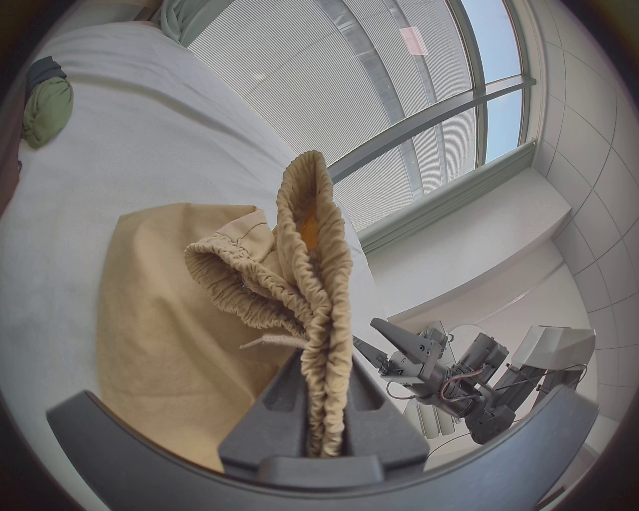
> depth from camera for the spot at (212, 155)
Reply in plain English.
The spot at (212, 155) has a depth from the camera of 1 foot.
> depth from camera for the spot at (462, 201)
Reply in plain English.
The spot at (462, 201) has a depth from the camera of 5 feet.
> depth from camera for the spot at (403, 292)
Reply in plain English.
The spot at (403, 292) has a depth from the camera of 6 feet.
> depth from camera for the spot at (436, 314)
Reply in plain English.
The spot at (436, 314) has a depth from the camera of 6 feet.
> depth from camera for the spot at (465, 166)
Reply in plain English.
The spot at (465, 166) has a depth from the camera of 4 feet.
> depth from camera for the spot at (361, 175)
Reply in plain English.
The spot at (361, 175) has a depth from the camera of 4 feet.
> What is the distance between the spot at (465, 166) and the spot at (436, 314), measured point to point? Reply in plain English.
The estimated distance from the spot at (436, 314) to the spot at (465, 166) is 6 feet.
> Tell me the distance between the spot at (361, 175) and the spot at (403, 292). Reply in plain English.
Between the spot at (361, 175) and the spot at (403, 292), the distance is 4 feet.
